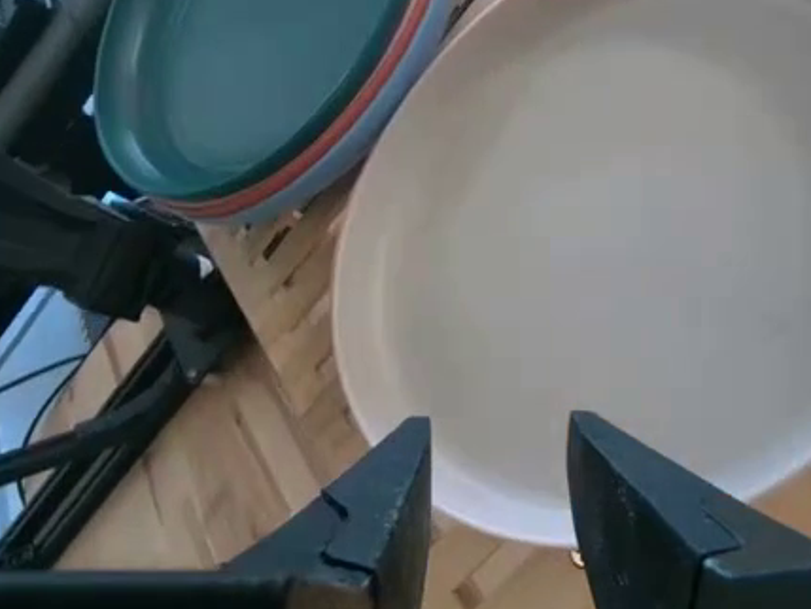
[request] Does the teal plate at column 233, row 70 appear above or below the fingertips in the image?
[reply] above
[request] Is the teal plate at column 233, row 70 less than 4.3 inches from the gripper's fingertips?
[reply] nope
